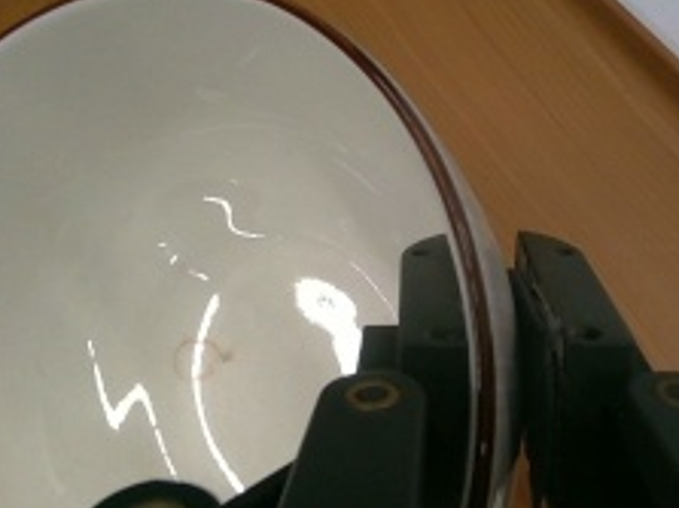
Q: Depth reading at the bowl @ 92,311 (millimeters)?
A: 162 millimeters
